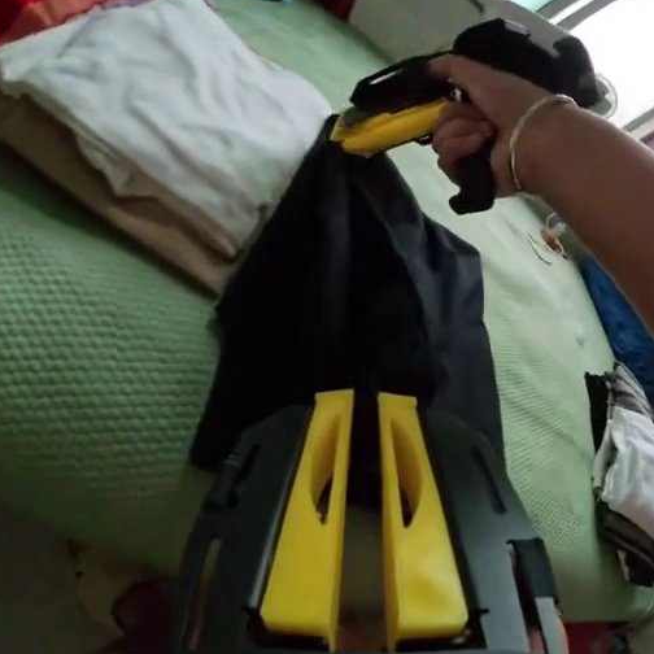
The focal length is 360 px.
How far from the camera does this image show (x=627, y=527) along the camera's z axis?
428 mm

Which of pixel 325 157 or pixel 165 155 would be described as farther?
pixel 325 157

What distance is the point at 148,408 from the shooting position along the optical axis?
22.4 centimetres

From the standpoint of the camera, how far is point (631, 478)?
44.4 cm

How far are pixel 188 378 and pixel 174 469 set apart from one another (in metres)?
0.063

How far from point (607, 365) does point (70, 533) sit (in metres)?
1.496

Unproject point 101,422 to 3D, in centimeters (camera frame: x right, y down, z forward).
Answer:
(-14.6, 5.2, 20.6)

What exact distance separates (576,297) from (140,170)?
1.502m

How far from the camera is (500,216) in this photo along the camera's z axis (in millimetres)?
1033

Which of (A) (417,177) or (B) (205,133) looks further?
(A) (417,177)

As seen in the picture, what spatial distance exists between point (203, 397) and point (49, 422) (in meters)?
0.106

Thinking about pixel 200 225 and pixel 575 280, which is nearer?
pixel 200 225

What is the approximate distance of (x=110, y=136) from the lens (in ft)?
0.818

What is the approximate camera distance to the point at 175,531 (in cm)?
21.6

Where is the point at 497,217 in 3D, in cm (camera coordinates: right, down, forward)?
(48.1, -34.1, 98.7)

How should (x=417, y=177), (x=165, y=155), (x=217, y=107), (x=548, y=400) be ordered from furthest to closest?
(x=417, y=177), (x=548, y=400), (x=217, y=107), (x=165, y=155)

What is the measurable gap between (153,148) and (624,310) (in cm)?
196.5

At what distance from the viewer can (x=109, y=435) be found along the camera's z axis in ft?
0.677

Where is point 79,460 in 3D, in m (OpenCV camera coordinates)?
(-0.162, 0.074, 0.195)

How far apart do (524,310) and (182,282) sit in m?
0.681

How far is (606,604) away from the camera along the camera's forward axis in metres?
0.447

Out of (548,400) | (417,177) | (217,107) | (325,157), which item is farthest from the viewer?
(417,177)

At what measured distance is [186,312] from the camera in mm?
273
